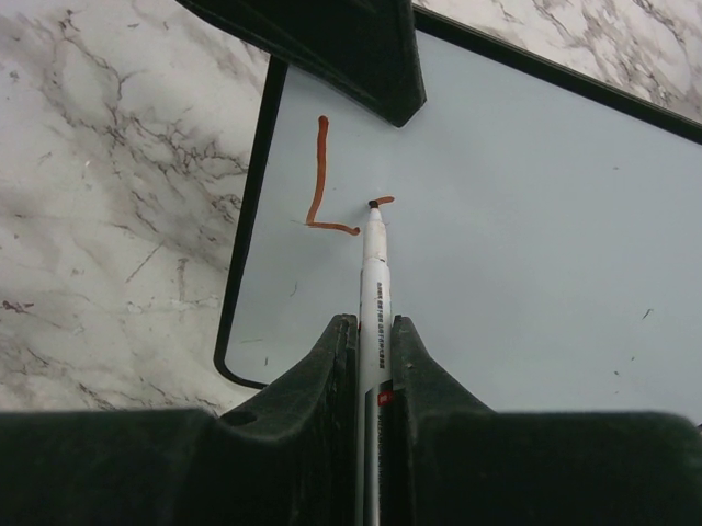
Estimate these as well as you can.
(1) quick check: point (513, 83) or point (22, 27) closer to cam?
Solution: Point (513, 83)
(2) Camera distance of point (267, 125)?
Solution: 7 inches
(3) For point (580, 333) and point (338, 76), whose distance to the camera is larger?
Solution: Point (580, 333)
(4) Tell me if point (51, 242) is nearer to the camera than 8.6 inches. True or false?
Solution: False
